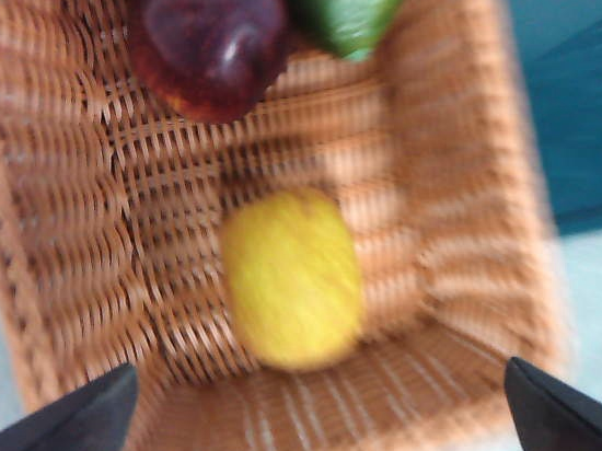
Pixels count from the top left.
the green fruit at pixel [348, 23] vertical alignment error from the gripper's centerline, hand camera (centimeters):
up by 8.7
the red fruit at pixel [209, 50] left-right relation to gripper:
left
left/right shift for the green fruit at pixel [348, 23] (centimeters):
right by 0.8
forward TCP travel left to the green fruit at pixel [348, 23] (centimeters):
10.2
forward gap from the fingertips along the gripper's pointing direction to the red fruit at pixel [209, 50] (centimeters):
7.8
